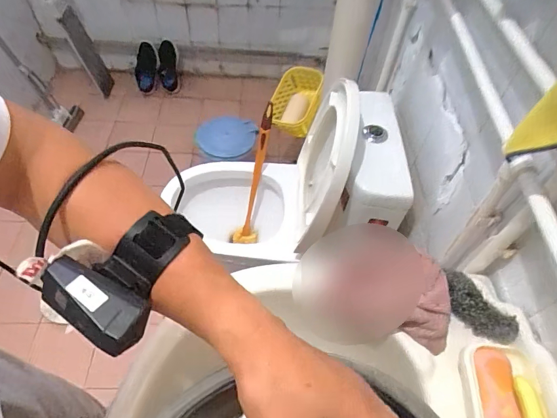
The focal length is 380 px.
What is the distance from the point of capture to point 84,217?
0.863 ft

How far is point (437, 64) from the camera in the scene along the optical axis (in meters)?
0.86

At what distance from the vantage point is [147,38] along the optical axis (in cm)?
203.3

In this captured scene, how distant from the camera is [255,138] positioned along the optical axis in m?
1.51

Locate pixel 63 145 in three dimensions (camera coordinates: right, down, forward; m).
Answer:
(-0.151, -0.044, 0.264)

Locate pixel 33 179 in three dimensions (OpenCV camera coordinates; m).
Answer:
(-0.164, -0.020, 0.254)

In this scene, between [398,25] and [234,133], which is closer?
[398,25]

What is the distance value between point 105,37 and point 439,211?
2.05 metres

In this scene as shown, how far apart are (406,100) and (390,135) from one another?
0.23 meters

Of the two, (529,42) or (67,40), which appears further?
(67,40)

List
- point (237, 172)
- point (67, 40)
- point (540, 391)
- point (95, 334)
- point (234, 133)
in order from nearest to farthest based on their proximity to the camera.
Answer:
point (95, 334) < point (540, 391) < point (237, 172) < point (234, 133) < point (67, 40)

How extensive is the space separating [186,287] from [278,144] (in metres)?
1.73

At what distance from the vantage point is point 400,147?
87.8cm

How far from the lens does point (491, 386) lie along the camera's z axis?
1.411 ft

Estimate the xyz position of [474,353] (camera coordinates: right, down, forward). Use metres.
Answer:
(0.233, 0.172, 0.450)

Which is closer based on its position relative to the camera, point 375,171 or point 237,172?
point 375,171

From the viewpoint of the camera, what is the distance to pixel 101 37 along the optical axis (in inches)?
82.08

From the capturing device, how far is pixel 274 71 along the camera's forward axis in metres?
2.28

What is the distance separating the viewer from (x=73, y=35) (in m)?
1.83

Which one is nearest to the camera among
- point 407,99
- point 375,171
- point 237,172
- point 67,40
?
point 375,171

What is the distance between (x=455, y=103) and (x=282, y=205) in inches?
26.00

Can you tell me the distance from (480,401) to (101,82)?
2169 mm

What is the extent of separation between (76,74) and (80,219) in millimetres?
2080
